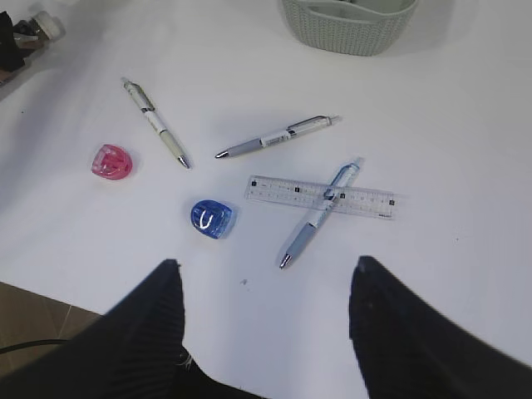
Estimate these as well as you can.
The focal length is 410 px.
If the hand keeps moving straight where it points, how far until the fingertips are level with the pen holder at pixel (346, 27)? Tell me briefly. 36.1 centimetres or so.
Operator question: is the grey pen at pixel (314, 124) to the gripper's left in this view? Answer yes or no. No
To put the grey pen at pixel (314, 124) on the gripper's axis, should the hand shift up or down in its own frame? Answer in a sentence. In the gripper's frame, the vertical direction toward the grey pen at pixel (314, 124) is down.
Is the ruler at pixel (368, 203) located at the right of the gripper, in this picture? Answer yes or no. Yes
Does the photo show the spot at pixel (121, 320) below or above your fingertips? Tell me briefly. The spot at pixel (121, 320) appears below the fingertips in the photo.
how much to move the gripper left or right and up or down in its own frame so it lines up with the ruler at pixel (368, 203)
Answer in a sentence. The in-plane displacement from the gripper axis to the ruler at pixel (368, 203) amounts to 11.6 centimetres to the right and 12.5 centimetres down.
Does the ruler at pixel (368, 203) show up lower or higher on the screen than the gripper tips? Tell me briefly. The ruler at pixel (368, 203) is higher in the frame.
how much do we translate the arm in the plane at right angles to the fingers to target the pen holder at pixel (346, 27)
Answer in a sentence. 9.4 centimetres to the right and 4.5 centimetres up should do it.
